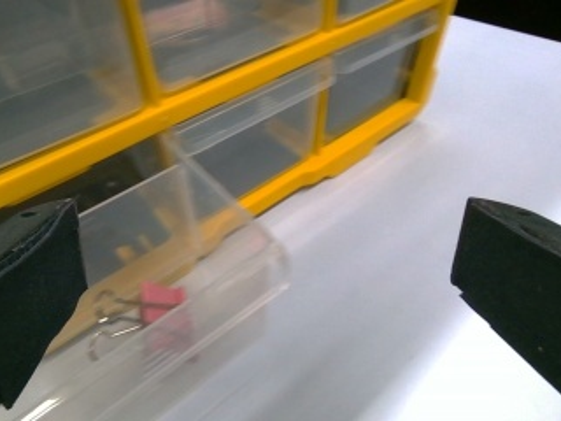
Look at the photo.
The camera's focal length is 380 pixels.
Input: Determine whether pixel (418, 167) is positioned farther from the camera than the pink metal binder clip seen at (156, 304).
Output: Yes.
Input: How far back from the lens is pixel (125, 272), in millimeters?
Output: Approx. 204 millimeters.
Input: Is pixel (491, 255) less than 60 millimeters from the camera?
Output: No.
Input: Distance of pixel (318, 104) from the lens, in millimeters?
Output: Approx. 272 millimeters.
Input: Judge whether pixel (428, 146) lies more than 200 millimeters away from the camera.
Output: Yes.
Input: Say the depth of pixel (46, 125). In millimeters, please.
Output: Approx. 151 millimeters.
